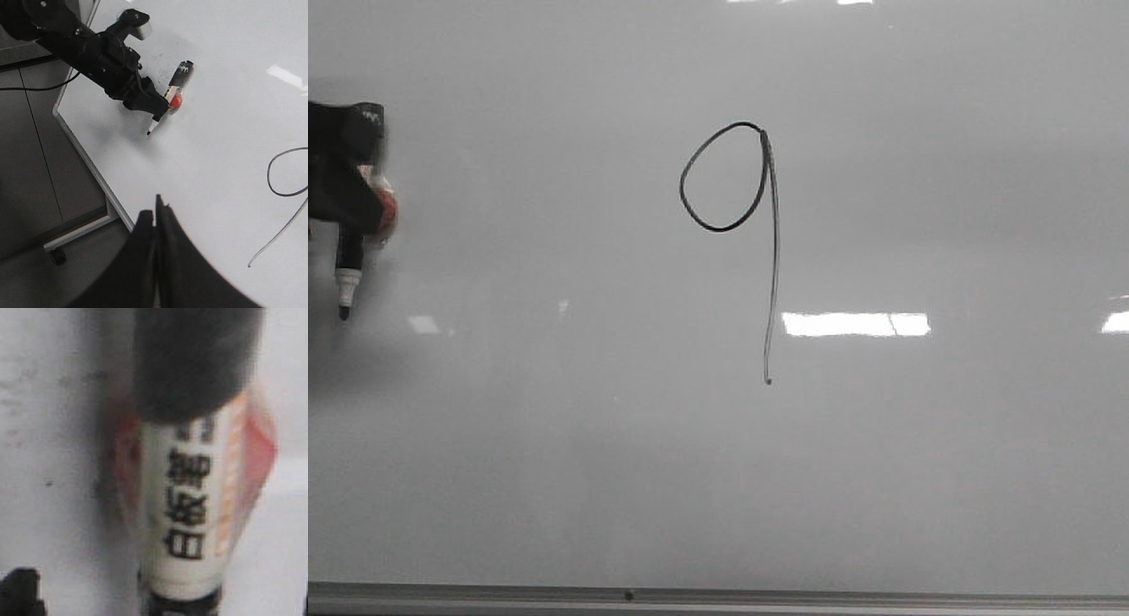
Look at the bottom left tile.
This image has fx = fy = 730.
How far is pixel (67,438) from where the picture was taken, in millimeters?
roughly 136 millimeters
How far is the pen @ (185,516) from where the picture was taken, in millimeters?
roughly 112 millimeters
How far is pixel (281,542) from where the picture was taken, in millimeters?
roughly 170 millimeters
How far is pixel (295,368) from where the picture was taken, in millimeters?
roughly 141 millimeters
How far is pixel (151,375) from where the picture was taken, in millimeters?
roughly 104 millimeters
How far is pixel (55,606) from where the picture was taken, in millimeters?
roughly 163 millimeters
